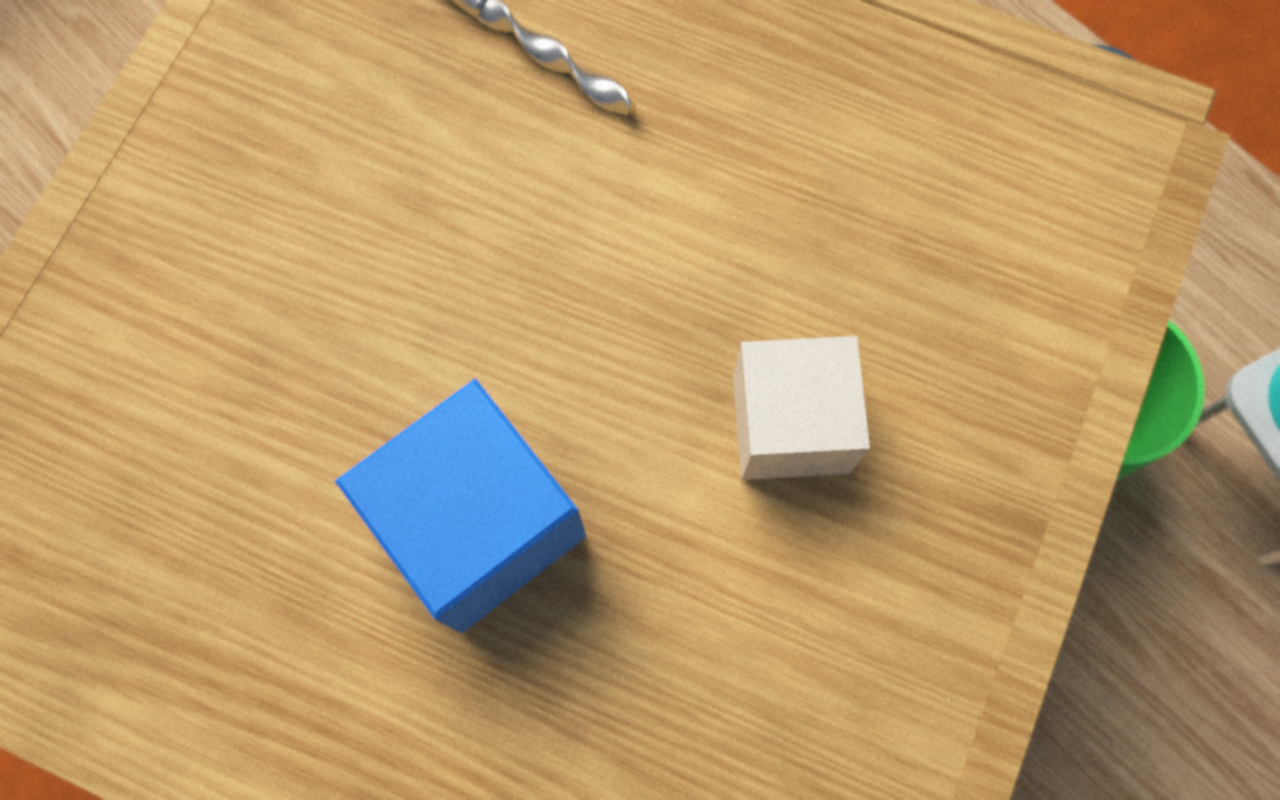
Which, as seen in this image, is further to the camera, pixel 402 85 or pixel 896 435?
pixel 402 85

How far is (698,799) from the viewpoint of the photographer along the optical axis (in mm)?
294

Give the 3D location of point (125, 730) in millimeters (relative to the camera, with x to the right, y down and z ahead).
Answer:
(-136, 87, 300)

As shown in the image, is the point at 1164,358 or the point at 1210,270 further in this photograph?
the point at 1210,270

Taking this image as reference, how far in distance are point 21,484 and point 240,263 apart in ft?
0.28

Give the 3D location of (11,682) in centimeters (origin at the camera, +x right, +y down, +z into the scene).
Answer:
(-16.8, 7.6, 30.3)

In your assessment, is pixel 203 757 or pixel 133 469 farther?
pixel 133 469

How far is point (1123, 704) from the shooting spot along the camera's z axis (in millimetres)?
574

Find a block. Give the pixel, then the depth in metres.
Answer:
(463,507), 0.273 metres

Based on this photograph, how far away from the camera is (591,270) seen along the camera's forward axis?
0.34m

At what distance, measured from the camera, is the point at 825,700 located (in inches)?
11.85

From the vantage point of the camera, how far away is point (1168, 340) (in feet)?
1.77

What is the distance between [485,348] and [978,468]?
0.14m

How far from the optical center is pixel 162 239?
0.34 metres

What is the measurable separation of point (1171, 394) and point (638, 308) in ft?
1.11

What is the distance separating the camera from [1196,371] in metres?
0.53

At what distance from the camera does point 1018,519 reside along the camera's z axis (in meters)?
0.31

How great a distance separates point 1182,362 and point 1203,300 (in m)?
0.12
